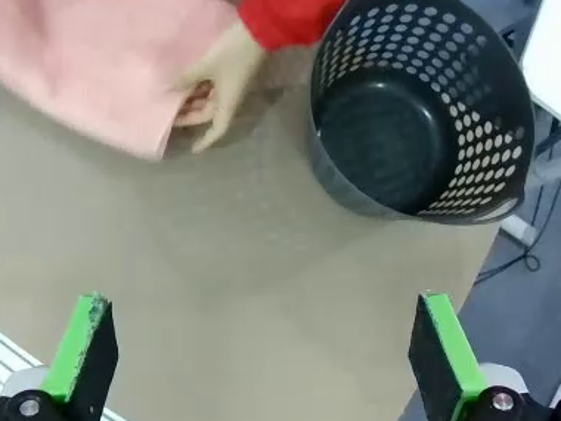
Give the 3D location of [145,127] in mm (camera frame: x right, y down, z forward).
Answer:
(-159, -97, 613)

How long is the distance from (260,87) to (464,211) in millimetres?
322

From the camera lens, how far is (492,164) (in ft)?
1.92

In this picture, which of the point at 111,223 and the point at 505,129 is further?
the point at 111,223

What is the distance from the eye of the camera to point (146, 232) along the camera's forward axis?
66.8cm

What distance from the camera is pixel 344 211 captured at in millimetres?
694

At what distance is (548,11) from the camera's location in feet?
2.53

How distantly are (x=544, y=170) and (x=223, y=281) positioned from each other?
1.00 m

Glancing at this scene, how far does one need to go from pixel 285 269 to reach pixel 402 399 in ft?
0.78

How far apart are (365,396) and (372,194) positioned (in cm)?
26.6

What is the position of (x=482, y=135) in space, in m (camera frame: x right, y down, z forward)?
(0.247, -0.088, 0.618)

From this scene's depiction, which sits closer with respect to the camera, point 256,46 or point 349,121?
point 256,46

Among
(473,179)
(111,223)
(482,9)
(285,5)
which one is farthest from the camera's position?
(482,9)

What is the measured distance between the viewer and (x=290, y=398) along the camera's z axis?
661mm

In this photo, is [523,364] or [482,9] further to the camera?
[482,9]

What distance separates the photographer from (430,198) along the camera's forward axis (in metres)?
0.68

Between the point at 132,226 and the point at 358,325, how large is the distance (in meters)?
0.32

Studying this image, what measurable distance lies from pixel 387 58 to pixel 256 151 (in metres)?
0.21

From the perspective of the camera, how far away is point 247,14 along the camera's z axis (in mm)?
565

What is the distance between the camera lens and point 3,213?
25.64 inches

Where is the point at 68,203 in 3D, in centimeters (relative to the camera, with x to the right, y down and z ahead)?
(-27.6, -0.7, 66.2)

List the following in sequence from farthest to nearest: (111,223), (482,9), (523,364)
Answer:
(482,9), (523,364), (111,223)

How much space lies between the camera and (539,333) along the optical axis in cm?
164.4
